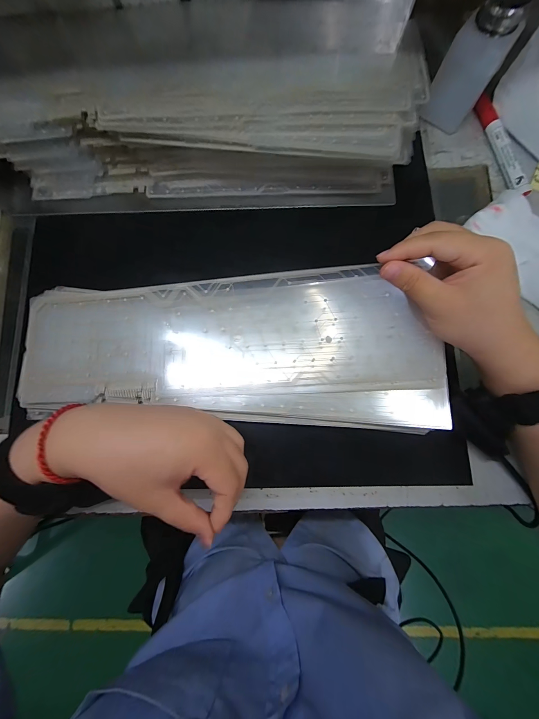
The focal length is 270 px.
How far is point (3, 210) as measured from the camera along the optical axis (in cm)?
33.5

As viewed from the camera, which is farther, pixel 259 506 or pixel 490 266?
pixel 259 506

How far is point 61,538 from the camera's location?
103.9cm

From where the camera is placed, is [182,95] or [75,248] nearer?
[182,95]

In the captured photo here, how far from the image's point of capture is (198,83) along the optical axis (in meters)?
0.247

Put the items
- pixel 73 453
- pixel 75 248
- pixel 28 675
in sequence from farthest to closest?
pixel 28 675
pixel 75 248
pixel 73 453

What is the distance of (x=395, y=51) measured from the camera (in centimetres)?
25.5

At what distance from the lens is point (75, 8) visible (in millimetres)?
278

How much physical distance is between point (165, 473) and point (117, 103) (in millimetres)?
326

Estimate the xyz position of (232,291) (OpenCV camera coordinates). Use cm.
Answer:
(-3.6, -6.7, 26.4)

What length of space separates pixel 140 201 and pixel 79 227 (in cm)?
11.2

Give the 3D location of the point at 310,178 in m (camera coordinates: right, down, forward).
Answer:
(0.047, -0.208, 0.309)

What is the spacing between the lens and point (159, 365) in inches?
10.66

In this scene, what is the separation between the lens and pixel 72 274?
0.374m

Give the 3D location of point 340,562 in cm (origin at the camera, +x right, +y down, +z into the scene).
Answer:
(10.2, 29.4, 38.8)

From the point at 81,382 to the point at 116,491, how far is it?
0.147 meters

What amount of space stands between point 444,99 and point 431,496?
0.429 metres

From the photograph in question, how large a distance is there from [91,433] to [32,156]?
1.056 feet

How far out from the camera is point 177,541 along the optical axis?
17.08 inches

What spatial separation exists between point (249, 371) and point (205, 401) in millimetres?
52

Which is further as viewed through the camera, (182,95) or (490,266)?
(182,95)

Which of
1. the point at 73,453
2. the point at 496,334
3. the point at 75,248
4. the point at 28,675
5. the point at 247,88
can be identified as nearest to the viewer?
the point at 73,453

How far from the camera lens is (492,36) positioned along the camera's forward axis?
0.260 m
